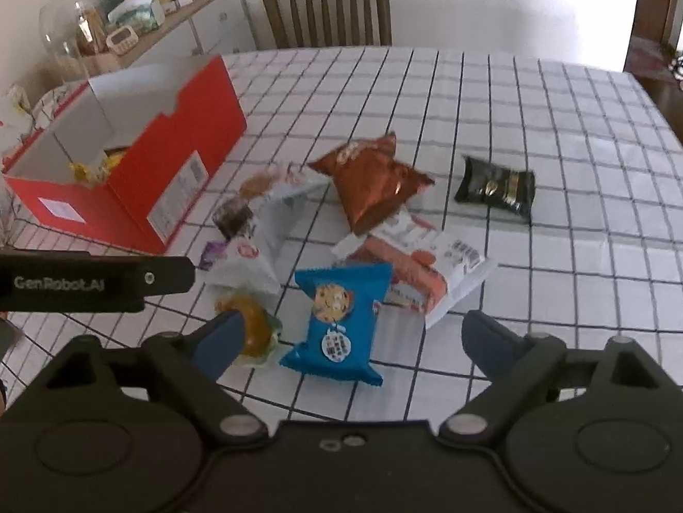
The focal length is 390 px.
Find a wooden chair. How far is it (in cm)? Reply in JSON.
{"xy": [327, 8], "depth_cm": 105.0}
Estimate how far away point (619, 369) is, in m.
0.071
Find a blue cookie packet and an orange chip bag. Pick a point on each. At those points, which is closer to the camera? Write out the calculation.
Blue cookie packet: pixel (335, 317), depth ≈ 23.3 cm
Orange chip bag: pixel (374, 183), depth ≈ 29.7 cm
Compare the depths: 23.3 < 29.7
Closer to the camera: blue cookie packet
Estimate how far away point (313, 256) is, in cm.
31.4
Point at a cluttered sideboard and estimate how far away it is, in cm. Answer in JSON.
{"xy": [167, 23], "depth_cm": 82.4}
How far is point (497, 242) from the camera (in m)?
0.296
